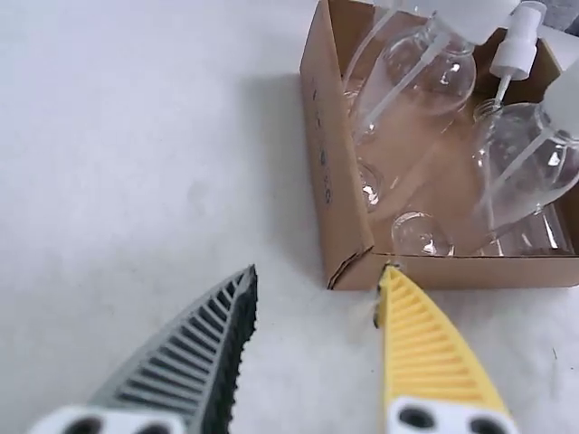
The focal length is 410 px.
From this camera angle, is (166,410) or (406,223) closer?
(166,410)

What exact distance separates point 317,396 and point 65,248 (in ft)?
0.444

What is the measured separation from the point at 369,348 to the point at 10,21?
0.973ft

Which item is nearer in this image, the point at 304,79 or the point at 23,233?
the point at 23,233

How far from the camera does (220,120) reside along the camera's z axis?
249 mm

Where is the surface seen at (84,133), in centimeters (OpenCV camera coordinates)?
(-11.5, -4.8, 22.8)

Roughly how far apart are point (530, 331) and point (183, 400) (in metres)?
0.202

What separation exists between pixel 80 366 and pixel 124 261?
0.049 metres

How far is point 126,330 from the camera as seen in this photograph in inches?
7.11

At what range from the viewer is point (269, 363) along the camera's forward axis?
0.184 m

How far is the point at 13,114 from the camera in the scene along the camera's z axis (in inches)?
8.94

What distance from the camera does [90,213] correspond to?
20.5cm

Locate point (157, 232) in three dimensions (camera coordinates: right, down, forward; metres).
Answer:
(-0.067, 0.007, 0.206)

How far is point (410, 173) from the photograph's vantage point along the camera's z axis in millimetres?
254

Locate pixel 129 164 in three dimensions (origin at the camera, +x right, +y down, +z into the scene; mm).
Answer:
(-88, -30, 223)

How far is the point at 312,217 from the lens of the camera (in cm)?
22.5

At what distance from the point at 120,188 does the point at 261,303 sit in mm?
96

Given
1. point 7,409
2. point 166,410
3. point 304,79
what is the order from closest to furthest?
1. point 166,410
2. point 7,409
3. point 304,79

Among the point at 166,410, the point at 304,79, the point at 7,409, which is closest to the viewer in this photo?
the point at 166,410

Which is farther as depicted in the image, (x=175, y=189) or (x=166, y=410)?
(x=175, y=189)

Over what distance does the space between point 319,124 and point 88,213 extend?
13.1 cm

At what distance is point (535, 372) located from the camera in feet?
0.671

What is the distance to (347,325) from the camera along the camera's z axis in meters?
0.197
